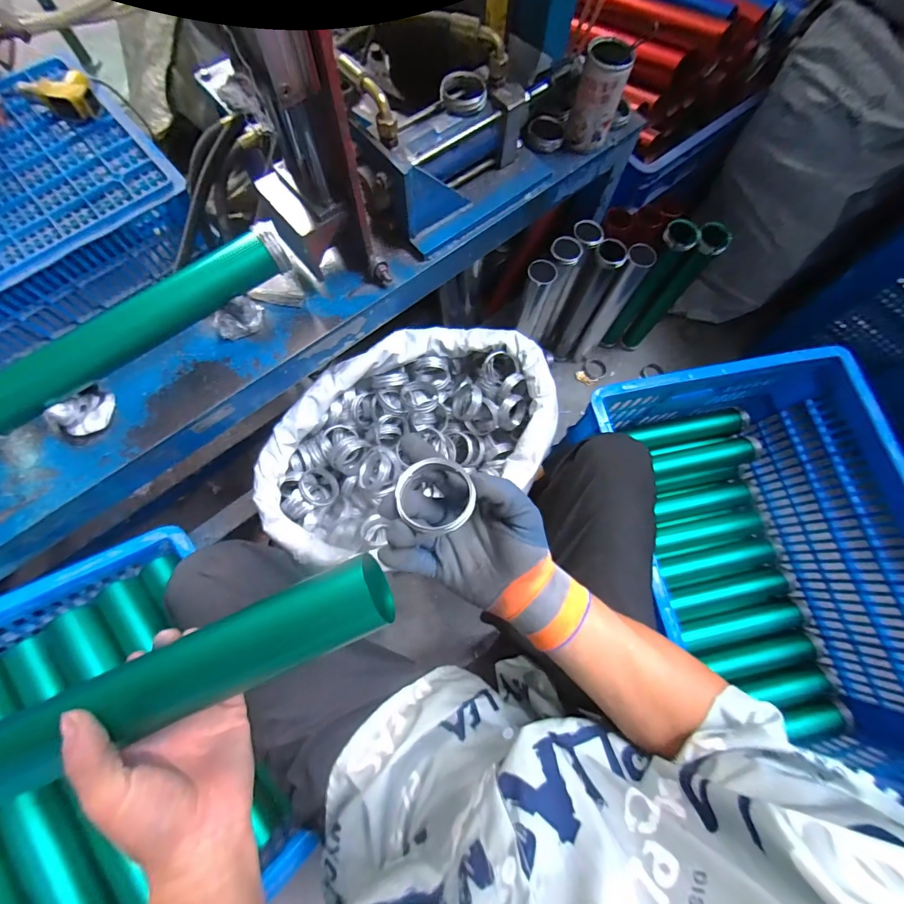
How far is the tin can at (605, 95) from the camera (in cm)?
55.9
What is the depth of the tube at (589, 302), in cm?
90.9
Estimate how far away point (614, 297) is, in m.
0.854
